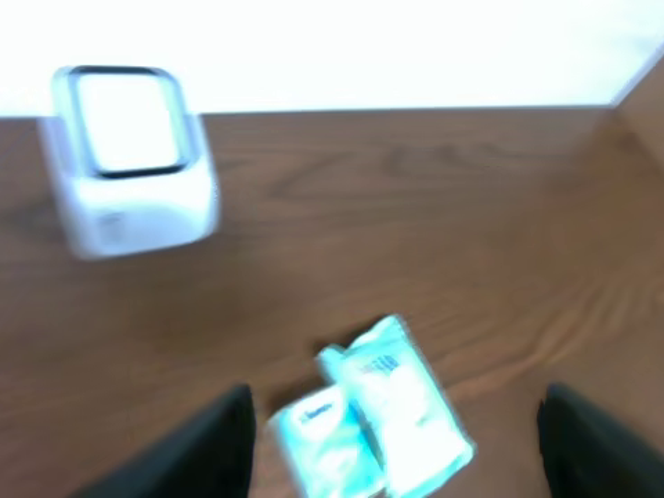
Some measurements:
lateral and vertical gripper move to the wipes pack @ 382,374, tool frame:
left: 8 millimetres, then down: 155 millimetres
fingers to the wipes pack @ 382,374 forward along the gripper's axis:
185 millimetres
